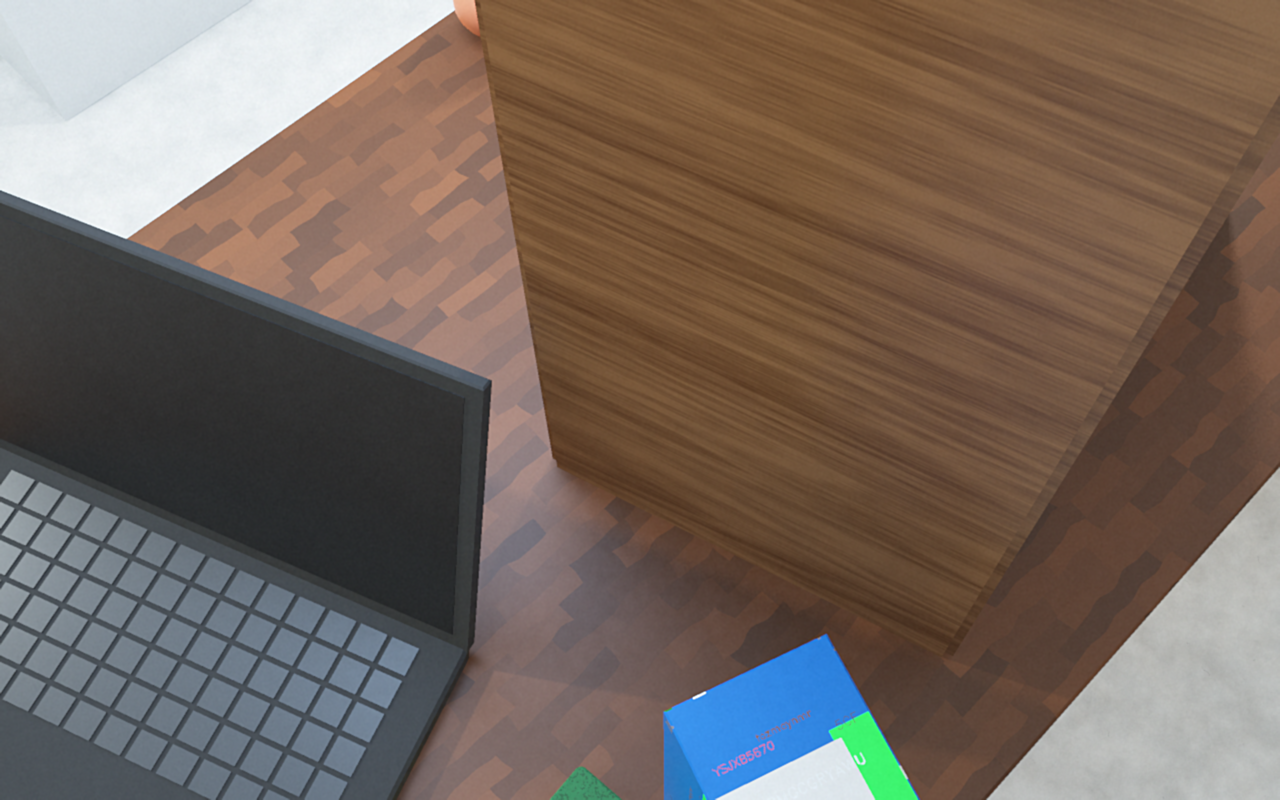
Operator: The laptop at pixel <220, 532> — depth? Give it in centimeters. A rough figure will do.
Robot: Looks like 73 centimeters.
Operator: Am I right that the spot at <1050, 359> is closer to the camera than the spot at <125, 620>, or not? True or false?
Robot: True.
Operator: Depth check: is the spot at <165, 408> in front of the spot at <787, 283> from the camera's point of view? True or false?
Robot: False.
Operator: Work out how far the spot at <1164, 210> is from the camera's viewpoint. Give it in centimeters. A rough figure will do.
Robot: Depth: 37 centimeters.
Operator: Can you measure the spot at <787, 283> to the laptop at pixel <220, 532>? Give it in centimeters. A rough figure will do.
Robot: approx 39 centimeters
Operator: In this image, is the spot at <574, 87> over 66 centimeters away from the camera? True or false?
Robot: False.
